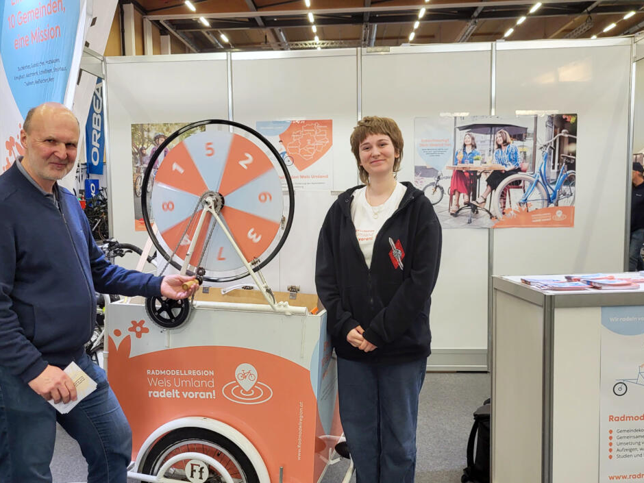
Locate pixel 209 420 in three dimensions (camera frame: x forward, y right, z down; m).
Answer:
(1.67, -0.42, 0.66)

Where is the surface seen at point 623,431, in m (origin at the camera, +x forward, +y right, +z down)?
(1.59, 1.01, 0.64)

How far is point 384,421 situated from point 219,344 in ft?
2.14

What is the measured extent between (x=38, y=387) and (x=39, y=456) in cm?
23

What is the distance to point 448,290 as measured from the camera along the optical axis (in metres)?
3.49

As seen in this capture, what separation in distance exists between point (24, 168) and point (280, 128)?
2.29 metres

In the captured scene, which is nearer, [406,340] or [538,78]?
[406,340]

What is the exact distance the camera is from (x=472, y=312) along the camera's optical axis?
350 cm

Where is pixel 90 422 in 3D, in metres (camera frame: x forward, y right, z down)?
(1.43, -0.74, 0.58)

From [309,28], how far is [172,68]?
5395mm

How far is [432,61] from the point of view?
11.0ft

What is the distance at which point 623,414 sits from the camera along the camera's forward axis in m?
1.58

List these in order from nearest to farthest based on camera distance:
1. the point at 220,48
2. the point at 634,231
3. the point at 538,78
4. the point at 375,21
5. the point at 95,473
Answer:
the point at 95,473
the point at 538,78
the point at 634,231
the point at 375,21
the point at 220,48

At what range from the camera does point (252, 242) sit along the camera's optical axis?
170 centimetres

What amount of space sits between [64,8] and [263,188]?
1104 mm

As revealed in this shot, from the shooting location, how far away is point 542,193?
134 inches

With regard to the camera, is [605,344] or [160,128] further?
[160,128]

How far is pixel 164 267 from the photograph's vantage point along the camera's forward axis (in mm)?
1862

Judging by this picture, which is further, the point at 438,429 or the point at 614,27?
the point at 614,27

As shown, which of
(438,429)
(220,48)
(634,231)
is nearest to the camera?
(438,429)

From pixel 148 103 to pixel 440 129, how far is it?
2.21m

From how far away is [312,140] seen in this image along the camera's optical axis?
341 cm

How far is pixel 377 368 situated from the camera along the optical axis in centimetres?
161
